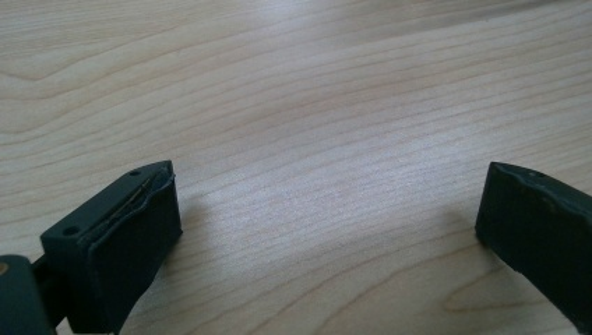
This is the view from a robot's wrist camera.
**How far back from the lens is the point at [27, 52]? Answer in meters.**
0.128 m

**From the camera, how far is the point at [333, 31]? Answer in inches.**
5.2 in

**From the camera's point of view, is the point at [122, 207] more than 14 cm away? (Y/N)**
N

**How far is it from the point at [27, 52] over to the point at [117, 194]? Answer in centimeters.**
11.3 cm

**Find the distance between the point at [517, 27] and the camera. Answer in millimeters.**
132 mm

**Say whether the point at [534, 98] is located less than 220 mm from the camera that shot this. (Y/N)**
Y

